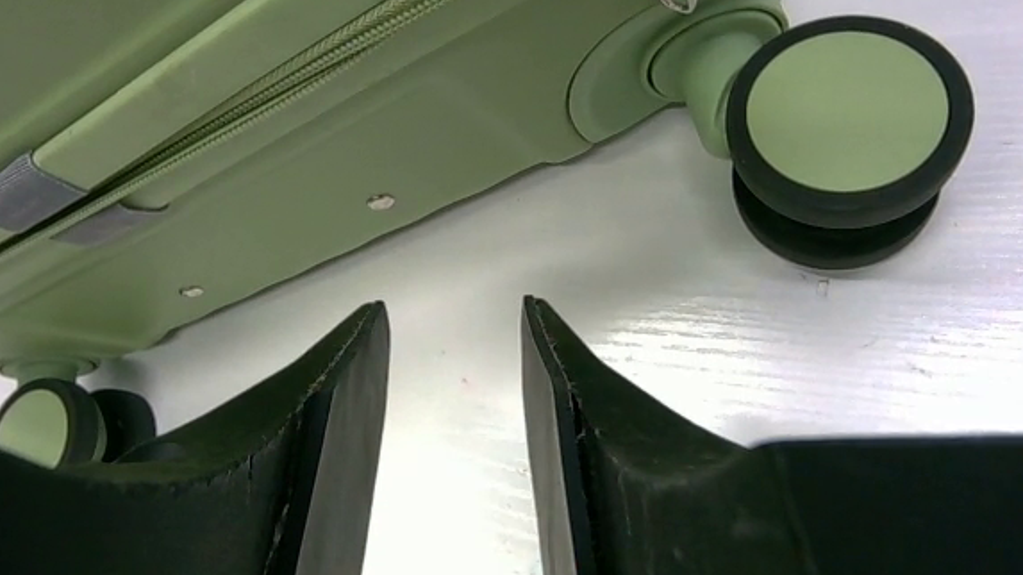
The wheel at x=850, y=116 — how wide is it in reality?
approximately 5.3 centimetres
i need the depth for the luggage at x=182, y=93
approximately 16.1 centimetres
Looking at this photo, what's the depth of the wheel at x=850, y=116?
approximately 16.7 centimetres
